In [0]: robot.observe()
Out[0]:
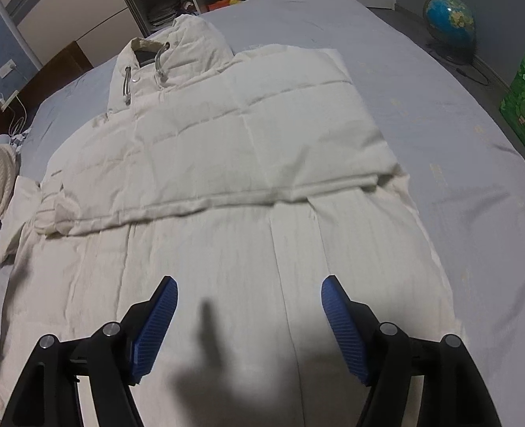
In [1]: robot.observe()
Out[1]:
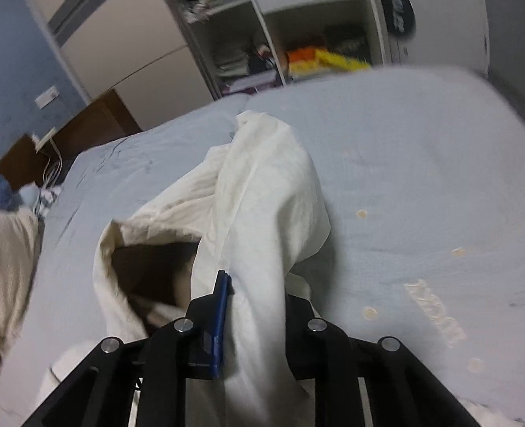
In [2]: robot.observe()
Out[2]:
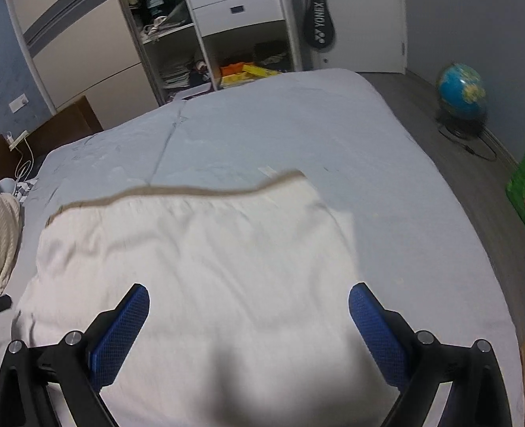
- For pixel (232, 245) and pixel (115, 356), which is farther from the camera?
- pixel (232, 245)
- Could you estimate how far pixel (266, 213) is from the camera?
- 0.279 metres
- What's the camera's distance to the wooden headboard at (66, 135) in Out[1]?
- 0.850 metres
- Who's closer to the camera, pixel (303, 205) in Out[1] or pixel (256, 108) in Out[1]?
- pixel (303, 205) in Out[1]
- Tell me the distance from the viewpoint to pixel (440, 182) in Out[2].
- 0.333 metres
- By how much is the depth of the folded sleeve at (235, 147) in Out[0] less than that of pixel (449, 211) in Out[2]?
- 0.086 metres
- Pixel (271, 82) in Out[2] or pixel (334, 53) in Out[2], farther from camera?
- pixel (334, 53) in Out[2]
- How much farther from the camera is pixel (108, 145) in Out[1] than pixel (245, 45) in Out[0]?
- 0.381 metres
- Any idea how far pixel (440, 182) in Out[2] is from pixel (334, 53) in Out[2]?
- 1.749 metres
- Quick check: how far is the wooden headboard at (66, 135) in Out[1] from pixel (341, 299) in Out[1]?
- 1.278 metres
